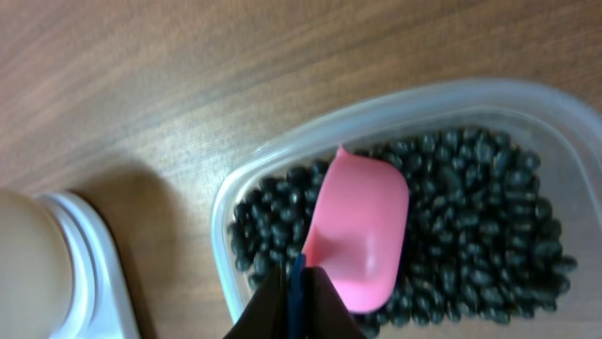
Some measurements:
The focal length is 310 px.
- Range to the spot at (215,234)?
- ~24.1 cm
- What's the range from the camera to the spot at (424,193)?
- ~14.5 cm
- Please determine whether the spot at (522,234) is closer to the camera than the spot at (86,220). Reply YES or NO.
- YES
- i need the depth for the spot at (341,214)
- ~12.5 cm
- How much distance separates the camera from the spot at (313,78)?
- ~20.0 cm
